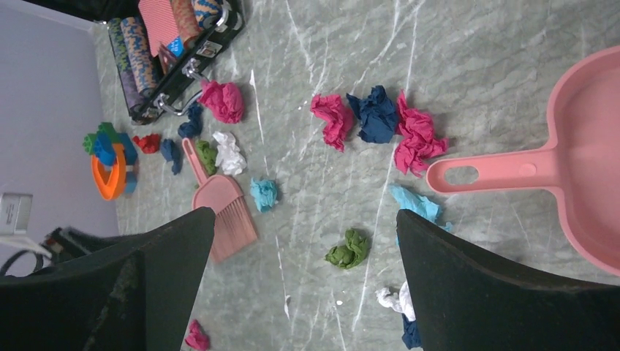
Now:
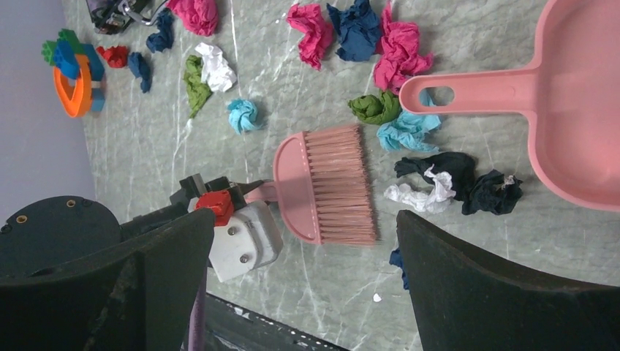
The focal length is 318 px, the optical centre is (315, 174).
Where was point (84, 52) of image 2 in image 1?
[120, 141]
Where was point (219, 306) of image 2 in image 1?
out of view
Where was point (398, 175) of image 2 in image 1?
hidden
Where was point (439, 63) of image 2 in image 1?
[457, 142]
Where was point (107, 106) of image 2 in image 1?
[139, 187]
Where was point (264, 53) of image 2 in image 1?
[289, 136]
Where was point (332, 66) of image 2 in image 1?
[355, 146]
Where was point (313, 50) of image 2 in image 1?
[336, 134]
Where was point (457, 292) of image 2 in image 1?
on the gripper
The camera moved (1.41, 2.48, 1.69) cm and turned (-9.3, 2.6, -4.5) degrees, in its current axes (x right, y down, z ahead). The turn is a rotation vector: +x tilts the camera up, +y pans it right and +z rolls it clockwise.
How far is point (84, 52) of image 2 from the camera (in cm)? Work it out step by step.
Same point in image 1: (120, 141)
Lens distortion: small
Corrected for the turn = (120, 141) rotated by (9.3, -2.6, 4.5) degrees = (98, 69)
Disparity in y = 69 - 52 = 17 px
Pixels from centre = 69 - 174 = -105 px
Depth = (focal length · move down - pixels from centre · move ahead) / disparity = (318 · 2.48 - (-105) · 1.69) / 17 = (788.64 - (-177.45)) / 17 = 966.09 / 17 = 56.8 cm
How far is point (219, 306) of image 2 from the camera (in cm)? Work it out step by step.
Same point in image 1: out of view, so can't triangulate
Estimated depth ≈ 48.2 cm
